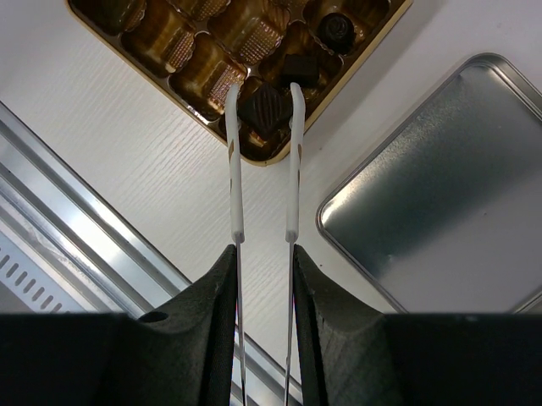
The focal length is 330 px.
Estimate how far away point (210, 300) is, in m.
0.09
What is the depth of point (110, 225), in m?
0.29
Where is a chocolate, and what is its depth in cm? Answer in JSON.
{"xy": [335, 29], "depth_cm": 21.9}
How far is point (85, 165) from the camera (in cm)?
28.7
